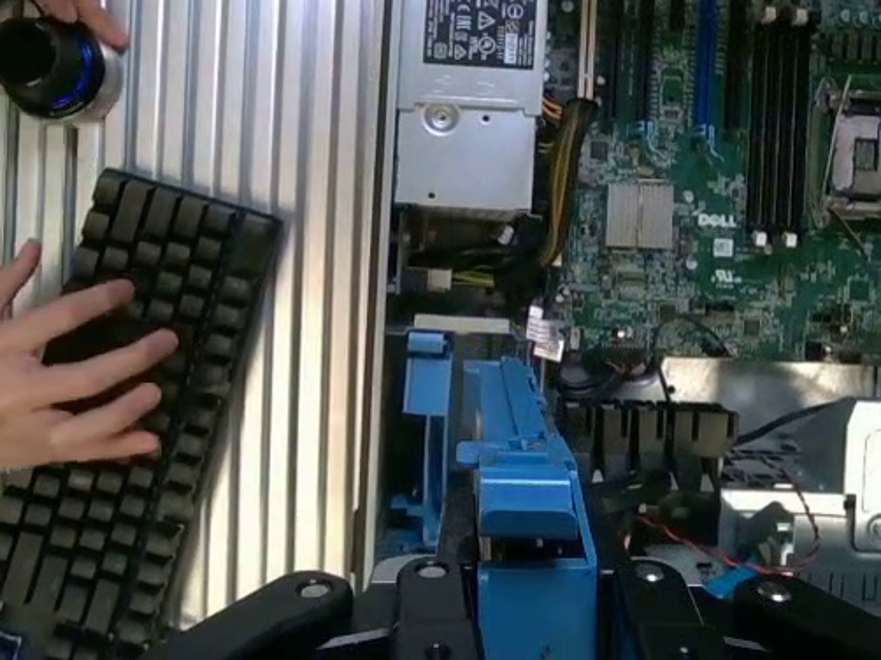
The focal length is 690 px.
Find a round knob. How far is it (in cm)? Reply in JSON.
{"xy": [39, 64], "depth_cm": 42.6}
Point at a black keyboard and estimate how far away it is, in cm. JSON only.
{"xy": [176, 406], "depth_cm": 44.7}
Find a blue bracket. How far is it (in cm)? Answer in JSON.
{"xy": [522, 513], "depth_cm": 12.3}
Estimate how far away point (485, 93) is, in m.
0.32
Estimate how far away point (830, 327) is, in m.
0.47
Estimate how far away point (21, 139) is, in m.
0.48
